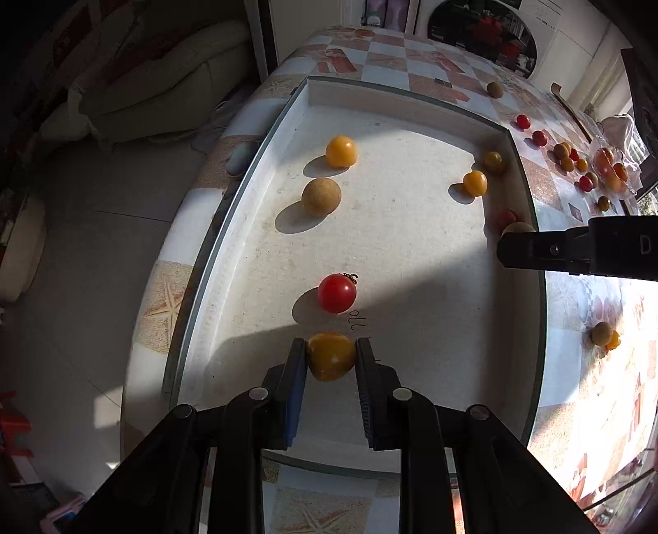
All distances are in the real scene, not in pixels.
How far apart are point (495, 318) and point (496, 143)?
183 millimetres

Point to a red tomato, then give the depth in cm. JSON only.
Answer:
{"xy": [336, 293], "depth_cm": 13.7}

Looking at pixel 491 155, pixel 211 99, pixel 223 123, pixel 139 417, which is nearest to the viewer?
pixel 139 417

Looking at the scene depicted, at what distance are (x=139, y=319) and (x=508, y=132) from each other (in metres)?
0.37

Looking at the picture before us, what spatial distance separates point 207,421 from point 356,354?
70 mm

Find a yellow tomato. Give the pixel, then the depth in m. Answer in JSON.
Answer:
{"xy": [331, 355], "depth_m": 0.107}

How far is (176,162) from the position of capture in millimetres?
918

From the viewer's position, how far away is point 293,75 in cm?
23.7

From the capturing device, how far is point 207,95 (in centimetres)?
68.0

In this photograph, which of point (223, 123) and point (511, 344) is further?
point (223, 123)

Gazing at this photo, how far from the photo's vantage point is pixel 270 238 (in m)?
0.17

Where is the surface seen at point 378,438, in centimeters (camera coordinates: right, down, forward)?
(1.4, 4.8, 6.6)

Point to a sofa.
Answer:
(165,82)

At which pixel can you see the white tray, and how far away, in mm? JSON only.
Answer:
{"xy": [255, 173], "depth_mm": 155}

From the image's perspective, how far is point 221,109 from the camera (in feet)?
3.08

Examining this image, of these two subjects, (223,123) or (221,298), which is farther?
(223,123)

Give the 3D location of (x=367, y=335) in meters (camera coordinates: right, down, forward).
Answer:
(0.022, 0.033, 0.148)

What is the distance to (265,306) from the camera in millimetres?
153

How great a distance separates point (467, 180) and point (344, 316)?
147mm

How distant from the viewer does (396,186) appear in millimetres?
182

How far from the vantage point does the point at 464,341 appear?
0.15 metres
